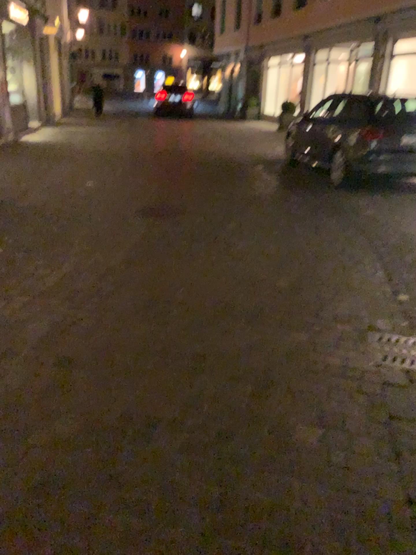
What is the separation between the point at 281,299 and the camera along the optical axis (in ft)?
10.9

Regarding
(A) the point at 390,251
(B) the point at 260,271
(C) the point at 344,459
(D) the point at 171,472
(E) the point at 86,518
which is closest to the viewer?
(E) the point at 86,518

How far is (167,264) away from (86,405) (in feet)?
6.24

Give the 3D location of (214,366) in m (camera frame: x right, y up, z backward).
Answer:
(0.04, -0.50, -2.44)

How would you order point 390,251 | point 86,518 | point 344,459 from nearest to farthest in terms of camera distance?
point 86,518
point 344,459
point 390,251

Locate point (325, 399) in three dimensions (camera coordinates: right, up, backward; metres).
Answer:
(0.57, -0.61, -2.23)

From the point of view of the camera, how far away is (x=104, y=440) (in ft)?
6.15

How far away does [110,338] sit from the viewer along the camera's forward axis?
268 cm

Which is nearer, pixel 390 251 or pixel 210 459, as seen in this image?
pixel 210 459

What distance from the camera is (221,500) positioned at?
1.62m

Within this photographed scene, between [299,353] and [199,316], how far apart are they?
70 centimetres

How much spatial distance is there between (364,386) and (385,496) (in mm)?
732

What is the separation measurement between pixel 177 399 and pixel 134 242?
8.01 feet

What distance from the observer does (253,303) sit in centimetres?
321

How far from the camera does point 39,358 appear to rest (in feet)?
8.03

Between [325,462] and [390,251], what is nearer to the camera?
[325,462]

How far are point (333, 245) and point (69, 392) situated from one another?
10.5 feet

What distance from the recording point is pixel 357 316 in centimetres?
316

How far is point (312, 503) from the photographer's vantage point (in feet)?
5.37

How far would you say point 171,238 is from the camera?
452 centimetres

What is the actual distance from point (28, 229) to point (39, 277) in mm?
1353

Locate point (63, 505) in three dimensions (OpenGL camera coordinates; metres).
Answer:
(-0.49, -0.79, -1.57)
